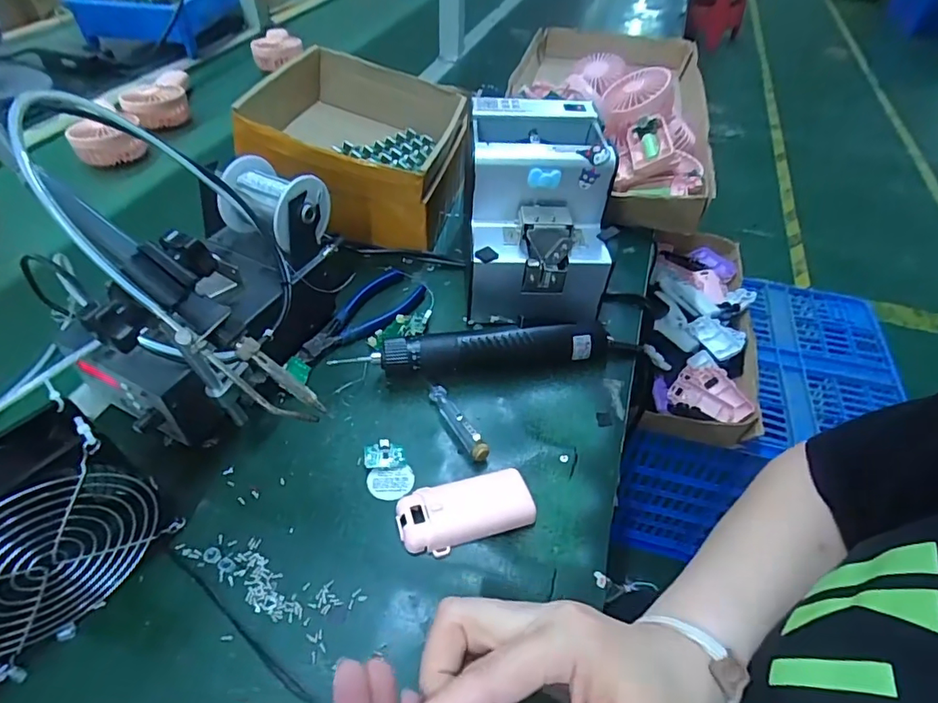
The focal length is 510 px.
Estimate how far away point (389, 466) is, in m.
0.386
